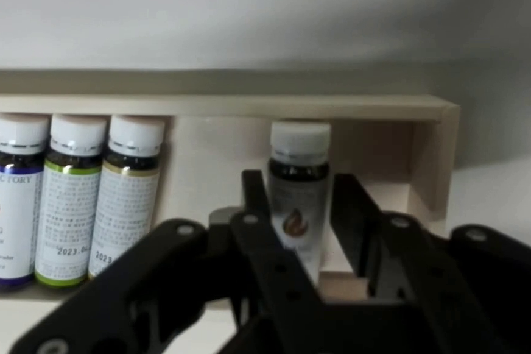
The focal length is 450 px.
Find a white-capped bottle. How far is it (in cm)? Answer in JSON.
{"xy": [72, 166], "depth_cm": 18.2}
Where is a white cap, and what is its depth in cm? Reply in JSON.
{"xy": [134, 132], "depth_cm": 17.8}
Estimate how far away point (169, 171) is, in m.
0.20
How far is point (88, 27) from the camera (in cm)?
19.0
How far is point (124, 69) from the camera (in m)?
0.19
